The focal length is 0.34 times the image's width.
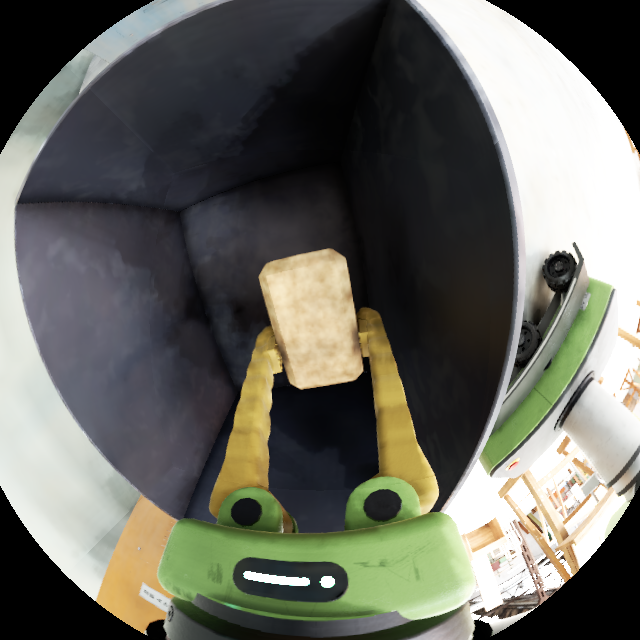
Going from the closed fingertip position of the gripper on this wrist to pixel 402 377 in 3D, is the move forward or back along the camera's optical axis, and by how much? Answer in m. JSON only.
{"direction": "forward", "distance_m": 0.076}

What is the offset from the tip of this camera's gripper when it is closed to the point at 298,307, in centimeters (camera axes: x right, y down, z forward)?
(-1.2, -1.8, -4.1)

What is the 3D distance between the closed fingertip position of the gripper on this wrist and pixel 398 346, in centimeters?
12.3

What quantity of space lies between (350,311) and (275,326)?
5.0cm

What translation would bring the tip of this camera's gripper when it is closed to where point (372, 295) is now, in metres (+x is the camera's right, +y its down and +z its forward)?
(0.087, -0.050, 0.176)

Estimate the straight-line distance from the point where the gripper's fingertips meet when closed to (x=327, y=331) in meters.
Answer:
0.036

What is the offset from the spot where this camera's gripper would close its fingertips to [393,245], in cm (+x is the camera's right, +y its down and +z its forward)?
(7.1, -8.1, 1.7)

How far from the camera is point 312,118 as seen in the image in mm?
163

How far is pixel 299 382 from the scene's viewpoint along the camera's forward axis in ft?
0.495

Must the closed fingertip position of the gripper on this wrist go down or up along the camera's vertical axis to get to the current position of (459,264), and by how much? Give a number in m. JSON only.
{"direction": "up", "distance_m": 0.039}

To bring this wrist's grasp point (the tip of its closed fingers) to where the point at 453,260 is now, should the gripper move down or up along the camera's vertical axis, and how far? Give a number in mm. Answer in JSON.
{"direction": "up", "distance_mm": 42}

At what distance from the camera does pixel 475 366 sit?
9.3 cm

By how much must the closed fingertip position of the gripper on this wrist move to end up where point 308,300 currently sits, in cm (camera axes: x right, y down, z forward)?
(-0.6, -2.2, -4.2)

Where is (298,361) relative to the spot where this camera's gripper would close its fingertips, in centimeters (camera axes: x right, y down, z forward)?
(-1.4, 1.8, -2.8)

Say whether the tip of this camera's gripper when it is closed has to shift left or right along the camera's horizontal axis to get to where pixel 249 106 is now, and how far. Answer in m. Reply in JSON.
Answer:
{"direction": "left", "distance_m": 0.062}

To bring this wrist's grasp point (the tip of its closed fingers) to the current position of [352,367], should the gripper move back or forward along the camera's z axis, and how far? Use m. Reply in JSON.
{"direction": "back", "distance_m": 0.027}

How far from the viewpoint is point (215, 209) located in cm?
33.8

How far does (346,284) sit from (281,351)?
0.209 feet

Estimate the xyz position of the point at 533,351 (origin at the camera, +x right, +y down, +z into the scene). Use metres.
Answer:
(0.503, 0.074, 0.331)

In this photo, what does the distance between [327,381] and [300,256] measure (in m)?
0.087
